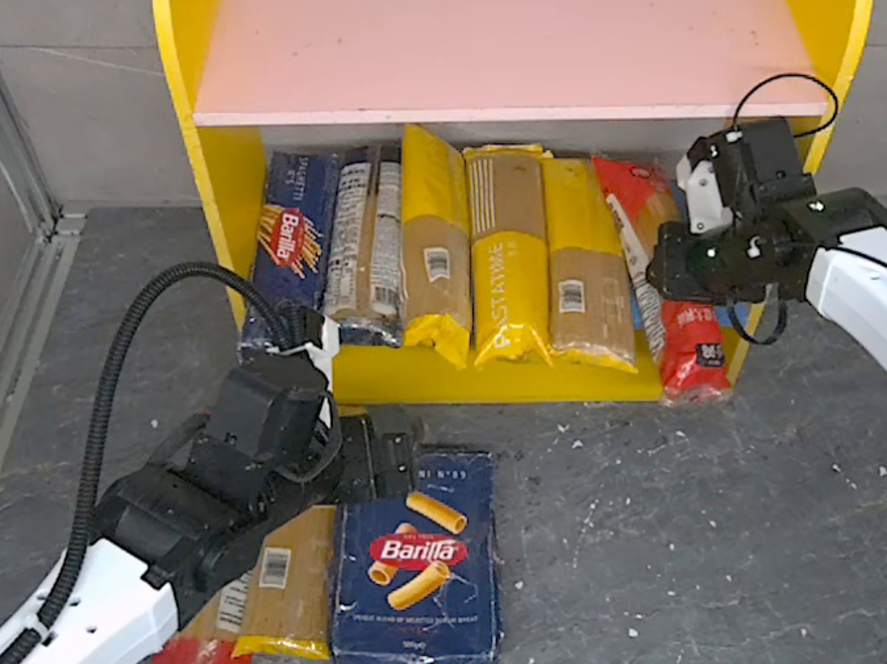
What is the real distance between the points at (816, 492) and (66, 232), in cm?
95.1
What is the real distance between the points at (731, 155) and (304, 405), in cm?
38.6
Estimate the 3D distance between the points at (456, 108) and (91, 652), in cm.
44.5
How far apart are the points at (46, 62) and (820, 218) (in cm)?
87.2
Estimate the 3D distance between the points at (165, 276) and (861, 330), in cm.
44.8
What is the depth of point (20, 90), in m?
1.134
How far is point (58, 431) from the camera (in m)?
1.022
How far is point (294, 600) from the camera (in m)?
0.874
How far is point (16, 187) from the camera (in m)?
1.209
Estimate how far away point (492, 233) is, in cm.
97.5
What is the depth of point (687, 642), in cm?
88.1
